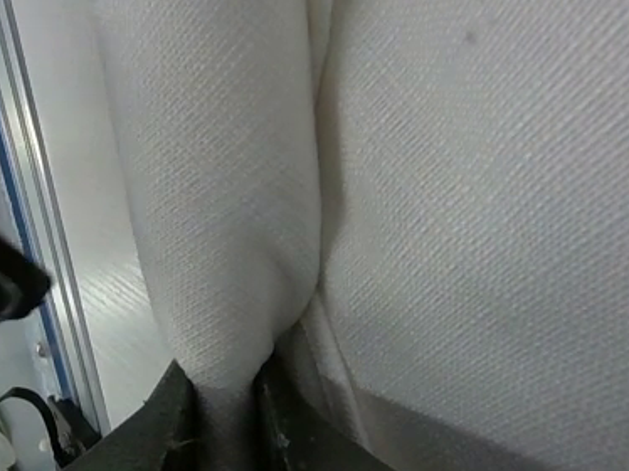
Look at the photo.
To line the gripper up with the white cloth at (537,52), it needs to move 4 centimeters to the right.
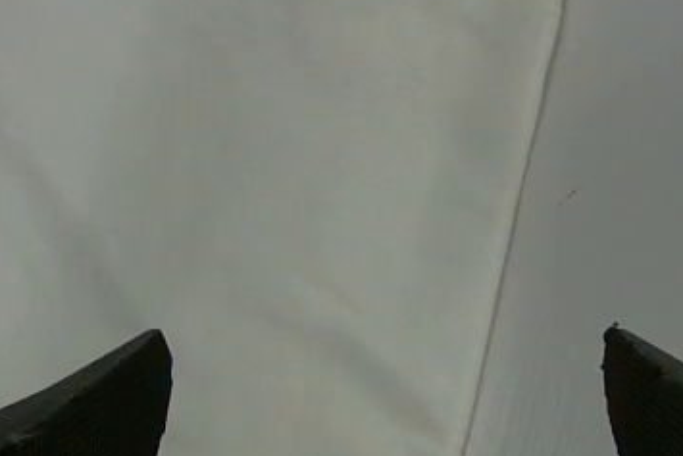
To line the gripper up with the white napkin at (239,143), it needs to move 8 centimeters to the left.
